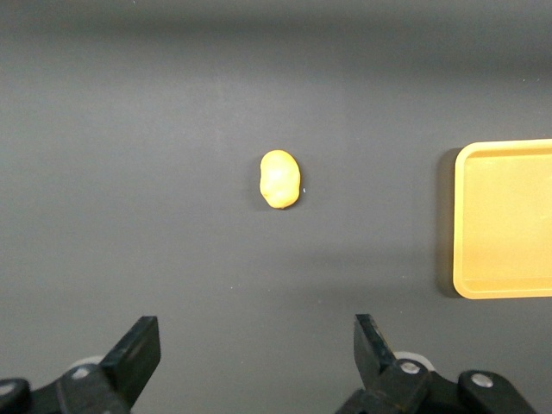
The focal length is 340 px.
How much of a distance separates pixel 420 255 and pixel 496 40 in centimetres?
37.4

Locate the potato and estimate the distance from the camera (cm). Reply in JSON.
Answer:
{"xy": [279, 180], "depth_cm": 53.0}

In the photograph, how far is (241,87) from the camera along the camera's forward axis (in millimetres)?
558

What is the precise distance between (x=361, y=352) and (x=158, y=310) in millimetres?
546

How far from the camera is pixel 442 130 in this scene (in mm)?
559

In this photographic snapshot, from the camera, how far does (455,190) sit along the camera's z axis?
1.785 ft

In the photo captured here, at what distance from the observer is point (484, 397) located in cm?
9.0

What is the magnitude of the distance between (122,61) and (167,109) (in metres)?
0.109

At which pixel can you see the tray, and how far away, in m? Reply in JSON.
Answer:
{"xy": [508, 220], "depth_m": 0.570}

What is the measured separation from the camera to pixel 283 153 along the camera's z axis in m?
0.541

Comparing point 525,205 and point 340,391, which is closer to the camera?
point 525,205

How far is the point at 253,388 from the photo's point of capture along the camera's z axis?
24.33 inches

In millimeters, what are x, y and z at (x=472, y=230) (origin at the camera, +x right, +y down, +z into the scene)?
(334, 35, 573)

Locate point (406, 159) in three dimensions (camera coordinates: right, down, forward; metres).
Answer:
(0.217, -0.086, 0.566)

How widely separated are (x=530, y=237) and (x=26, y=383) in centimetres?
69.8

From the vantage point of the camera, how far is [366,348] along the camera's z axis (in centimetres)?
12.7

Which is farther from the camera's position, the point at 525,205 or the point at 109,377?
the point at 525,205

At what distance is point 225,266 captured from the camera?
59.3cm

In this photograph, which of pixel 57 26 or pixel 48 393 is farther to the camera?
pixel 57 26
